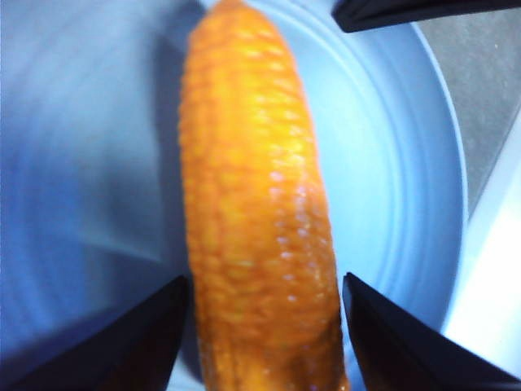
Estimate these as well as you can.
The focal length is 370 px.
In the end effector's frame, what displacement reaches the corn @ (259, 230), in centimeters? Number only. Use signs: + is right and up and forward.
-0.3, +2.8, -1.5
